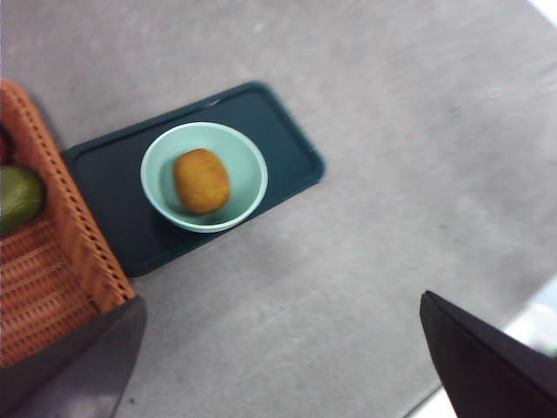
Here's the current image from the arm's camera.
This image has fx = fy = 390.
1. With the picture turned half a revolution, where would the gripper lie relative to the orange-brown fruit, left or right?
Left
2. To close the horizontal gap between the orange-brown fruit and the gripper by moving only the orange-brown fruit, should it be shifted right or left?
Right
